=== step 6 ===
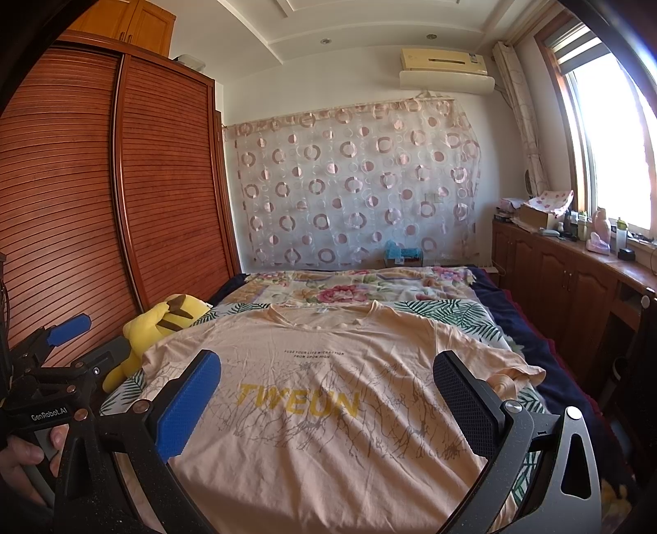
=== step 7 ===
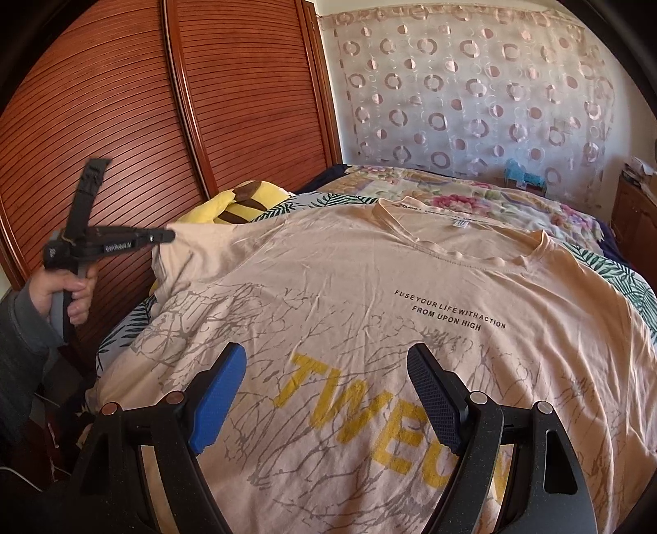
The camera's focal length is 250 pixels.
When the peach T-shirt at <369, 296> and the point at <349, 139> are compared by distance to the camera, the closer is the peach T-shirt at <369, 296>.
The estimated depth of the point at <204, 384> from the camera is 0.08 m.
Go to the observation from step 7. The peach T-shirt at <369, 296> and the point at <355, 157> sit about 2.24 m from each other.
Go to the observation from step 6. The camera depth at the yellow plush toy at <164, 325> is 0.72 m.
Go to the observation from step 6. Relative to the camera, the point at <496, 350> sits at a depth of 0.39 m.
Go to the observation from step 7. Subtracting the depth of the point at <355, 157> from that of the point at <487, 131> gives -0.85 m.
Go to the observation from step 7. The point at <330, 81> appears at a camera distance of 1.79 m.
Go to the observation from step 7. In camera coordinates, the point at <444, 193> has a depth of 1.07 m.
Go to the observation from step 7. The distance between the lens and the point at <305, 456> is 0.16 m.
